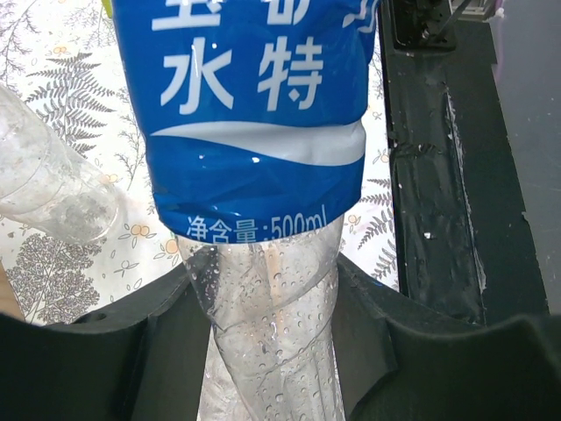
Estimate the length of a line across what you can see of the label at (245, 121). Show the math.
Physical span: about 4.6 cm
Opposite edges: (138, 121), (359, 121)
Span in the image = 359 - 138 = 221 px
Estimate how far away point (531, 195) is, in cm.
32.5
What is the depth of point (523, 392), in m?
0.030
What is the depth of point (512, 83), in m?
0.374
